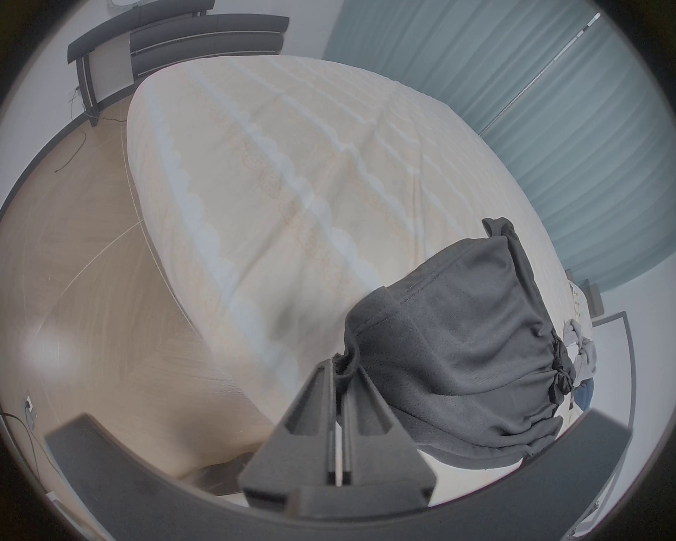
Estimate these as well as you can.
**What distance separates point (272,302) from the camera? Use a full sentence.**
Point (272,302) is at a depth of 9.7 cm.

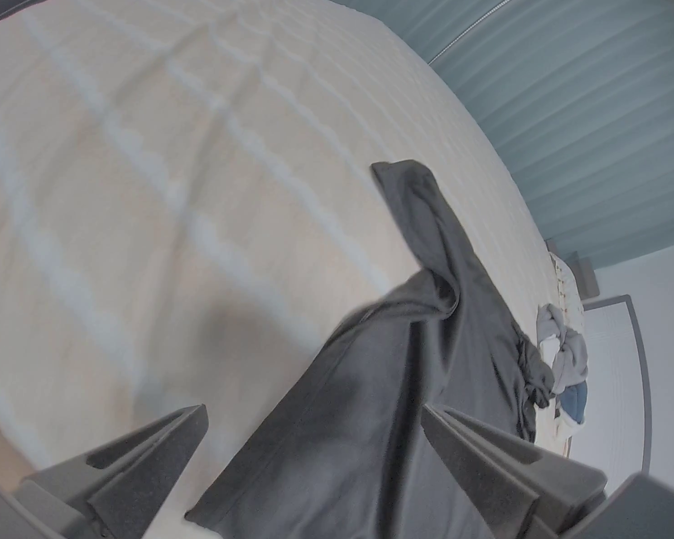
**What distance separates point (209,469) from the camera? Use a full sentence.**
Point (209,469) is at a depth of 7.7 cm.

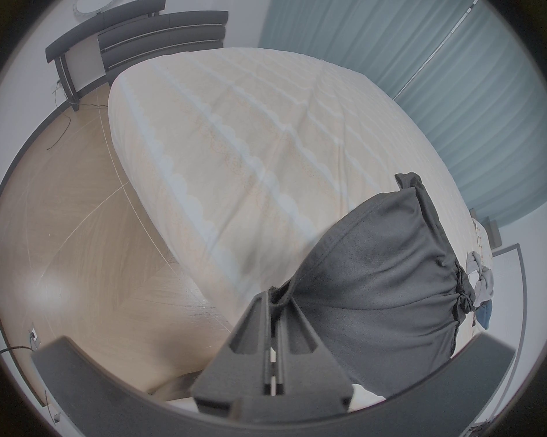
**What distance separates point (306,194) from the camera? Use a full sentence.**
Point (306,194) is at a depth of 15.6 cm.

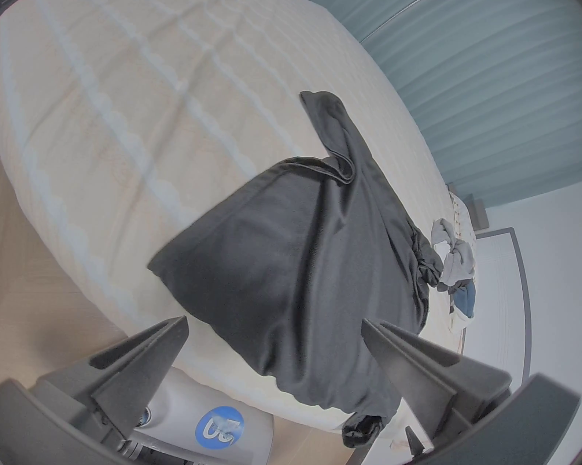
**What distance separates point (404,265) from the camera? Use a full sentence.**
Point (404,265) is at a depth of 32.7 cm.

